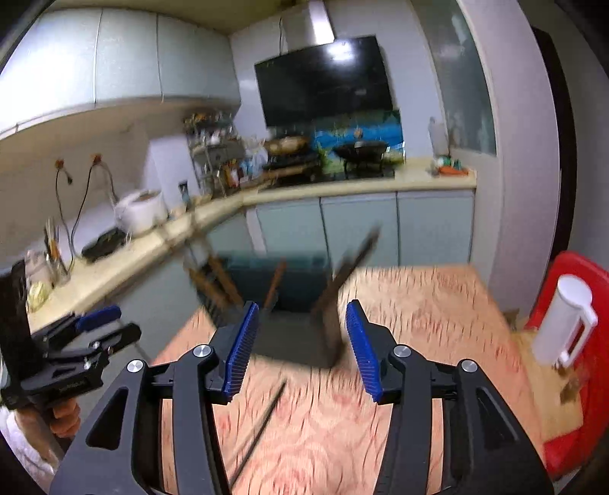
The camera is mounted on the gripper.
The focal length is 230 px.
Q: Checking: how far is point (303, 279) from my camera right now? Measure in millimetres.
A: I'd estimate 299 mm.
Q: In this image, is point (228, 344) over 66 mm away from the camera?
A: yes
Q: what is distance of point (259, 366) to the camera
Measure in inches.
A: Looks like 13.7 in.
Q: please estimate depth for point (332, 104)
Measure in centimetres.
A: 124.3 cm, roughly.
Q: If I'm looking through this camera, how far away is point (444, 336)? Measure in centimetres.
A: About 31.4 cm from the camera.
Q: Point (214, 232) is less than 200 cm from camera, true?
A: yes
